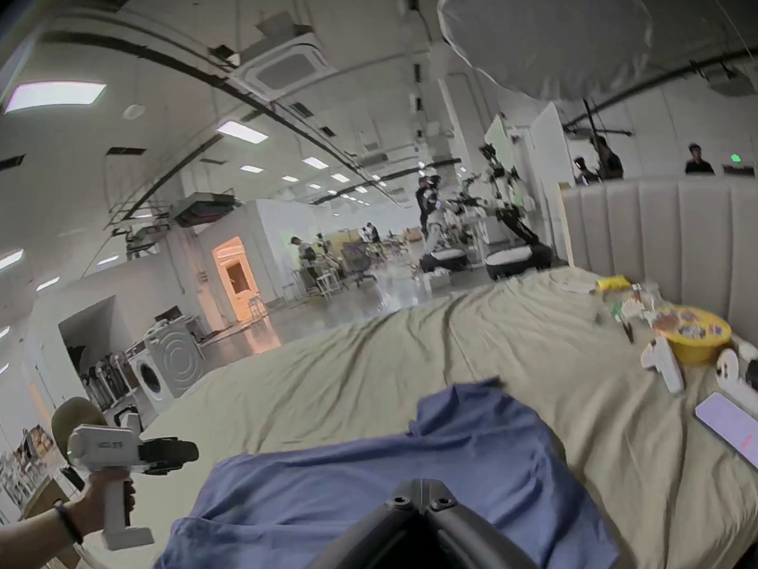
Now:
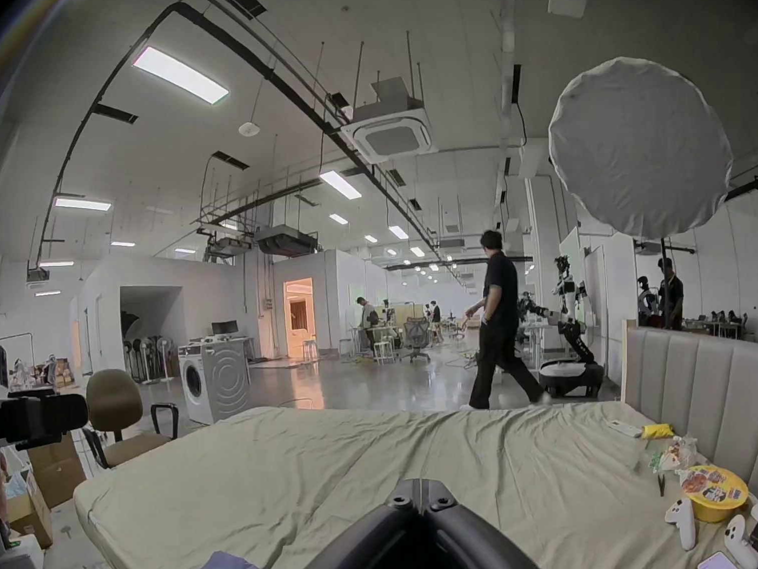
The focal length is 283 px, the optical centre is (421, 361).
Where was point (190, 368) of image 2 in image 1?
[142, 366]
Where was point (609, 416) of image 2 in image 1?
[559, 280]
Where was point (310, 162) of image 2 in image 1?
[206, 120]
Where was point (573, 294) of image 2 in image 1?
[504, 179]
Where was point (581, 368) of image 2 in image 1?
[527, 250]
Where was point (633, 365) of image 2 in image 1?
[575, 228]
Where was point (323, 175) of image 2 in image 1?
[223, 128]
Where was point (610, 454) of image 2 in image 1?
[565, 312]
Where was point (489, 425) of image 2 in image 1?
[432, 312]
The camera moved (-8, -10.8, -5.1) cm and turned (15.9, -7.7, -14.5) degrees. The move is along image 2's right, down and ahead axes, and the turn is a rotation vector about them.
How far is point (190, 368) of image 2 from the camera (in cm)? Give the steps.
In image 1: (142, 366)
Lens distortion: too large to triangulate
Depth ≈ 232.0 cm
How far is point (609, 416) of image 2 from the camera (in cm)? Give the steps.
In image 1: (559, 280)
Lens distortion: too large to triangulate
Depth ≈ 96.8 cm
